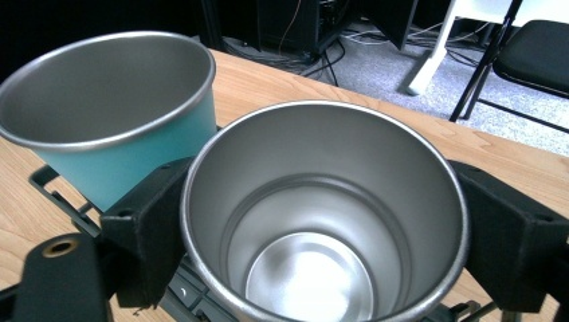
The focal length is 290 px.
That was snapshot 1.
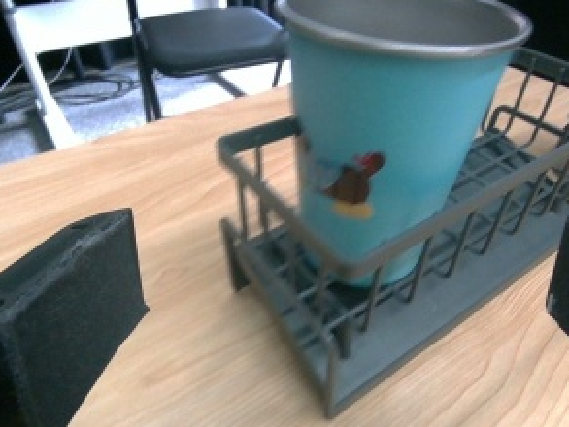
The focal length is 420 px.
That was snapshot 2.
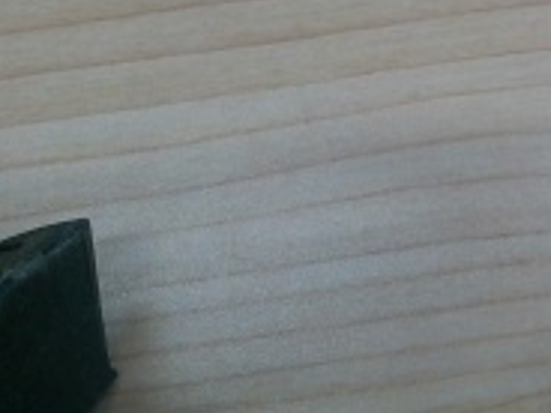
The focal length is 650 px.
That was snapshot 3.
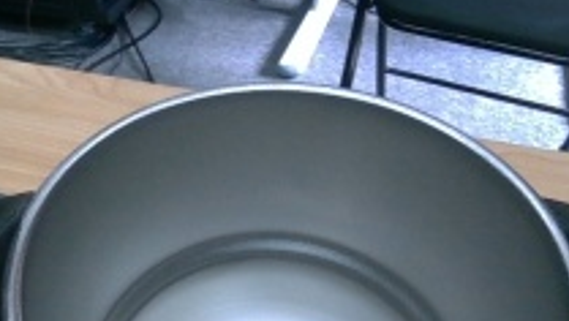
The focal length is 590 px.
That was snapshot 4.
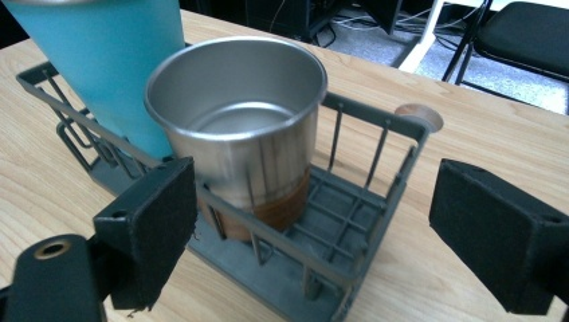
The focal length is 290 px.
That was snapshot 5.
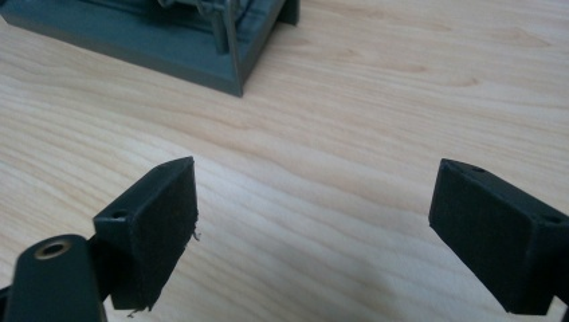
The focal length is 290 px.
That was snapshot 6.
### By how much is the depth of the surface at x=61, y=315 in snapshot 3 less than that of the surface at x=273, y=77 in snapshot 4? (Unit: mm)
1535 millimeters

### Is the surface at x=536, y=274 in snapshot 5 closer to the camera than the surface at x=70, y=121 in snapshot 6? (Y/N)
Y

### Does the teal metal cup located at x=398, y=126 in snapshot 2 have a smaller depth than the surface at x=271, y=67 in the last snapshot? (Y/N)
Y

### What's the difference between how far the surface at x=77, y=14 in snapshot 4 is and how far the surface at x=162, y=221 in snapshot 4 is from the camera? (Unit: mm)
1538 millimeters

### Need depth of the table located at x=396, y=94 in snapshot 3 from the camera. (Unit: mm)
119 millimeters

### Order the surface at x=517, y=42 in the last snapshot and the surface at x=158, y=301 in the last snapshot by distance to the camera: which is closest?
the surface at x=158, y=301 in the last snapshot

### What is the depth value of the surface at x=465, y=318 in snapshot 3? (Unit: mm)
99 millimeters

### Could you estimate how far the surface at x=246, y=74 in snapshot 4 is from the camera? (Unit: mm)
1618 millimeters

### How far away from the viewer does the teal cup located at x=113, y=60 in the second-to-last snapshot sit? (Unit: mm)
143 millimeters

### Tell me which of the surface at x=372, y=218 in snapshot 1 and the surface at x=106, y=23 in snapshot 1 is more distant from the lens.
the surface at x=106, y=23 in snapshot 1

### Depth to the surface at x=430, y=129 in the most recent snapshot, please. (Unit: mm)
166 millimeters

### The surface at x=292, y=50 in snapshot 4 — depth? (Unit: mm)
1660 millimeters

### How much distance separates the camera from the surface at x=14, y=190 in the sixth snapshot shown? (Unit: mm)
148 millimeters

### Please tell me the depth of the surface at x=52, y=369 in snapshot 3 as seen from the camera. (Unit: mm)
77 millimeters

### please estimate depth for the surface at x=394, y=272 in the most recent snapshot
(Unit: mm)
121 millimeters

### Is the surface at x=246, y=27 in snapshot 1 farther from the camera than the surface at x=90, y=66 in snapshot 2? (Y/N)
N

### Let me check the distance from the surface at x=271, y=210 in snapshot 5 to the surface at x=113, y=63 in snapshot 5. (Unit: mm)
107 millimeters

